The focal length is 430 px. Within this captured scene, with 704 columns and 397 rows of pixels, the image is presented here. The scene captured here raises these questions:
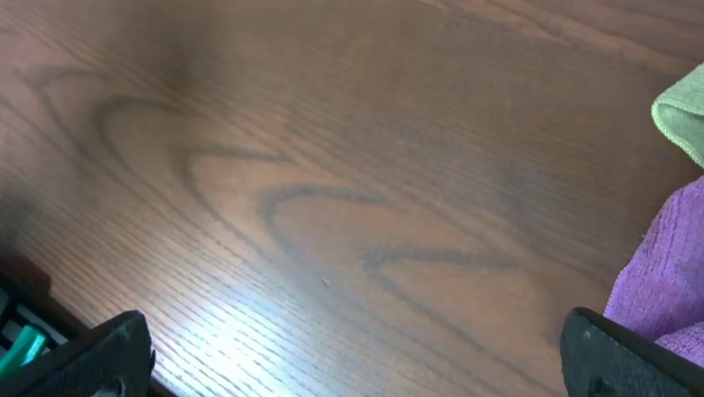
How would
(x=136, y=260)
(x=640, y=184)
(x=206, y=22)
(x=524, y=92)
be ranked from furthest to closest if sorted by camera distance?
(x=206, y=22), (x=136, y=260), (x=524, y=92), (x=640, y=184)

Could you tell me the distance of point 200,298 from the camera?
0.34 metres

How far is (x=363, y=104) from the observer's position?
35.7 cm

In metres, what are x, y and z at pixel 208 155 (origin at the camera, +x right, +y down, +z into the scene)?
(-0.126, -0.038, 0.373)

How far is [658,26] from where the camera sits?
0.33 metres

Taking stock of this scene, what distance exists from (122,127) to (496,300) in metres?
0.36

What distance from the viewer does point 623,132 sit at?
31.1 cm

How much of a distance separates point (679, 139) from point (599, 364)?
29.0cm

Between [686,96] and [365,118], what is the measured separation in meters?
0.23

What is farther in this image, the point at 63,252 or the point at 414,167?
the point at 63,252

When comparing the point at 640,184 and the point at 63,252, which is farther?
the point at 63,252

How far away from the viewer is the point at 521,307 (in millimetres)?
294

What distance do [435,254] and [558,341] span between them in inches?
3.85

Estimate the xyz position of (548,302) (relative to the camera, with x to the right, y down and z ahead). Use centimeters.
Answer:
(13.5, 7.1, 29.2)

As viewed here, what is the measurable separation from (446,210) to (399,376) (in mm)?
123

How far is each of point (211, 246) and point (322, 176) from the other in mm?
109

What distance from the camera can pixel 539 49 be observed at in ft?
1.11

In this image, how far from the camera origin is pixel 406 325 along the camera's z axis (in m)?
0.31

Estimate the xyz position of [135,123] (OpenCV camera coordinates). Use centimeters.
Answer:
(-20.5, -7.1, 39.7)

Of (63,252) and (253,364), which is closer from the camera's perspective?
(253,364)

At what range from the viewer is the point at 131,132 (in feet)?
1.30

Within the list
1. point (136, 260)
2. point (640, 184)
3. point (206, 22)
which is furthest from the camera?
point (206, 22)

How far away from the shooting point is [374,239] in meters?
0.33
